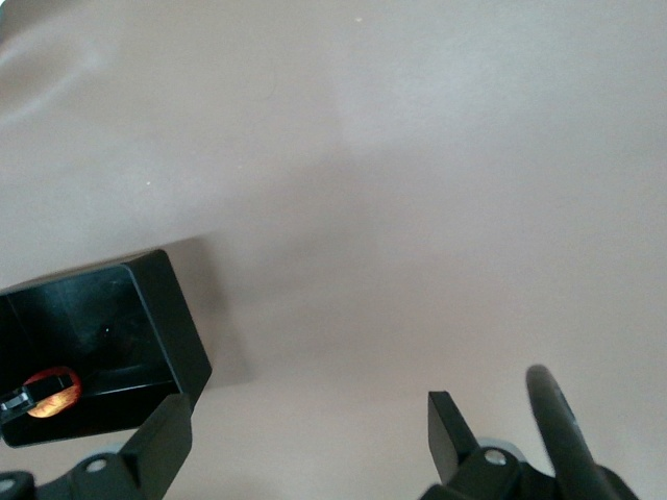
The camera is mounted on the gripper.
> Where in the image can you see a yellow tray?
I don't see any yellow tray in this image.
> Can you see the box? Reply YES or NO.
YES
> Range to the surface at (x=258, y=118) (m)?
0.541m
